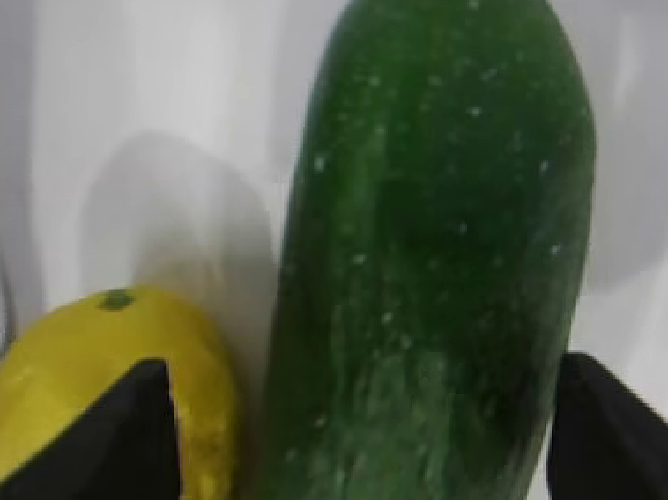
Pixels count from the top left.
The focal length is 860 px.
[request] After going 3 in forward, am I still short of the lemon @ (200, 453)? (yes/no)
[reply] no
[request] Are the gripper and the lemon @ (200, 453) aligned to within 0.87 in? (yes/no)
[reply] no
